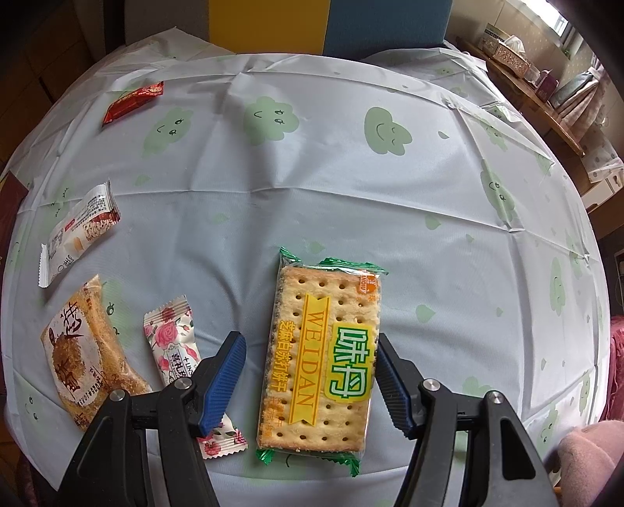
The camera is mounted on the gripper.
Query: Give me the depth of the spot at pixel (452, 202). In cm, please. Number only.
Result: 15.4
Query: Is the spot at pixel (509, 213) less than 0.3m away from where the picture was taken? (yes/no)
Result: yes
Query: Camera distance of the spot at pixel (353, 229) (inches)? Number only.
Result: 5.5
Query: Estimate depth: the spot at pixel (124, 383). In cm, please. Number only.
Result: 8.5
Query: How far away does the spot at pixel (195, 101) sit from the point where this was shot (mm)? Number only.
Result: 168
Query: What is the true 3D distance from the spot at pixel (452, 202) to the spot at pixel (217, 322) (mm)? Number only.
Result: 181
